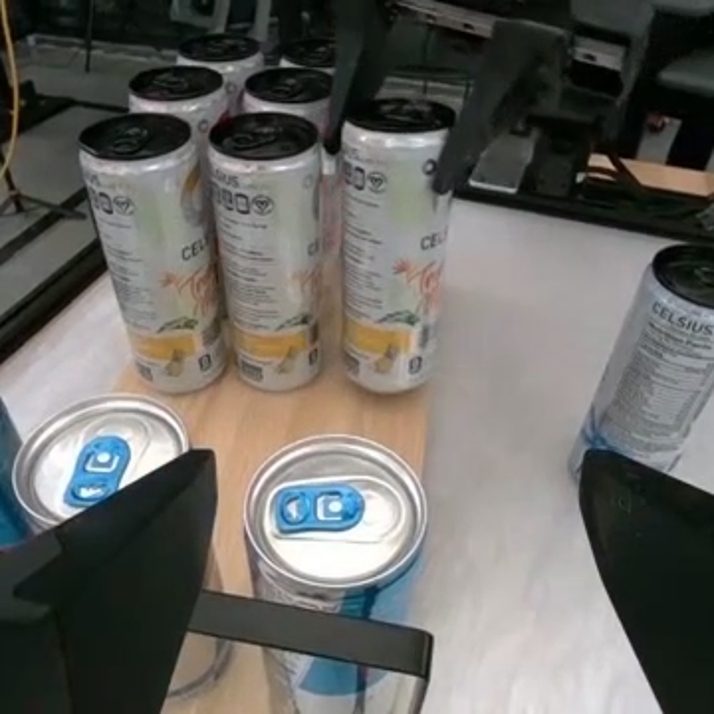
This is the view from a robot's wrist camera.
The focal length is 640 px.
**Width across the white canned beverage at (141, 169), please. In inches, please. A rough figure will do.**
2 in

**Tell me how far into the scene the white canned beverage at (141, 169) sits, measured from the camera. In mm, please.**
292 mm

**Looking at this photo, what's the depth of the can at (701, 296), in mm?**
294 mm

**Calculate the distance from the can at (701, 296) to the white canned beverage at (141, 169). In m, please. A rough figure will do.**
0.26 m

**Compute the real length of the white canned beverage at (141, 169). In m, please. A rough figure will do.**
0.16 m

